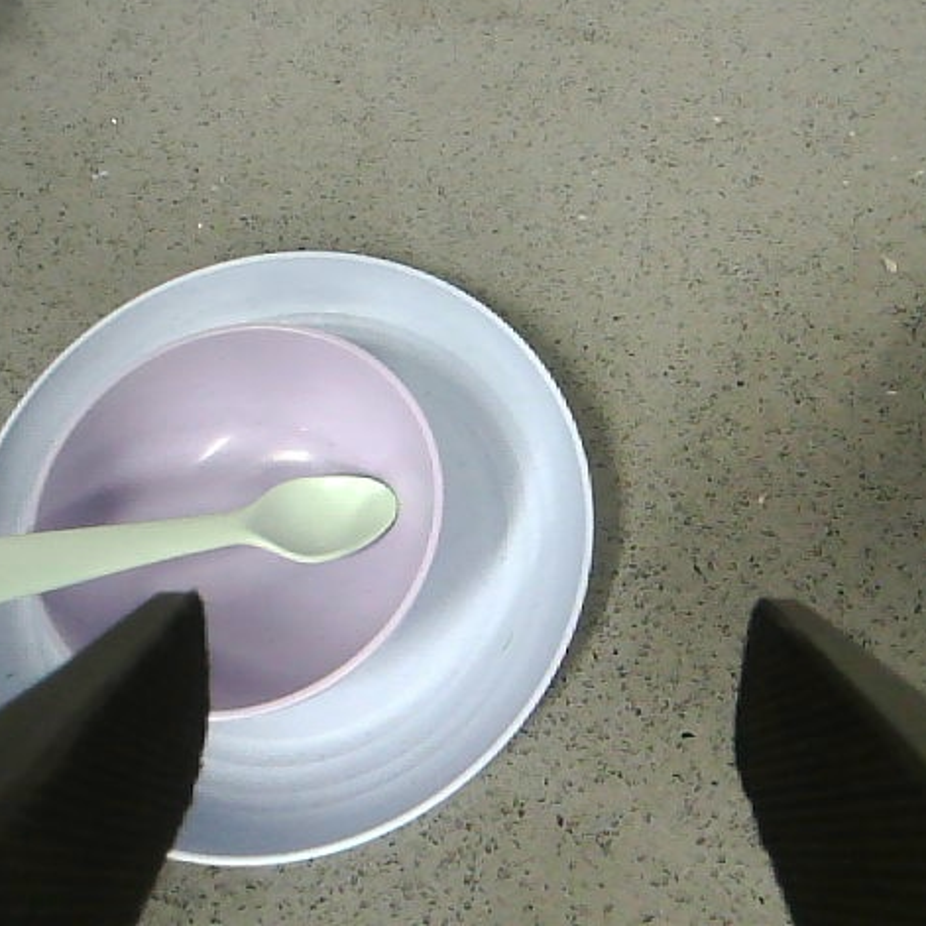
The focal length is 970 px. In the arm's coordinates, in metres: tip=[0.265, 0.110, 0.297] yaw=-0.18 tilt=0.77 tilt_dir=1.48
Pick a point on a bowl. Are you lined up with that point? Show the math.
Bowl: at (238, 409)
Going straight down, the gripper lands at: (527, 768)
Gap right in the image ≈ -0.106 m
Gap up in the image ≈ 0.125 m
Image right, in the arm's axes = (cos(yaw), sin(yaw)) = (cos(-0.18), sin(-0.18)) = (0.984, -0.179)
Image up, in the arm's axes = (-sin(yaw), cos(yaw)) = (0.179, 0.984)
Move = gap right · image right + gap up · image up = -0.106 · (0.984, -0.179) + 0.125 · (0.179, 0.984) = (-0.082, 0.142) m
Target = tip + move = (0.265, 0.110) + (-0.082, 0.142) = (0.183, 0.252) m
Length of the move = √((-0.082)² + 0.142²) = 0.164 m
Lined up (within 0.02 m)? 0.164 ≥ 0.02, so no
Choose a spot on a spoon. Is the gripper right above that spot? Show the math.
Spoon: at (313, 518)
Going straight down, the gripper lands at: (527, 768)
Gap right in the image ≈ -0.075 m
Gap up in the image ≈ 0.083 m
Image right, in the arm's axes = (cos(yaw), sin(yaw)) = (cos(-0.18), sin(-0.18)) = (0.984, -0.179)
Image up, in the arm's axes = (-sin(yaw), cos(yaw)) = (0.179, 0.984)
Move = gap right · image right + gap up · image up = -0.075 · (0.984, -0.179) + 0.083 · (0.179, 0.984) = (-0.059, 0.095) m
Target = tip + move = (0.265, 0.110) + (-0.059, 0.095) = (0.206, 0.205) m
Length of the move = √((-0.059)² + 0.095²) = 0.112 m
Lined up (within 0.02 m)? 0.112 ≥ 0.02, so no
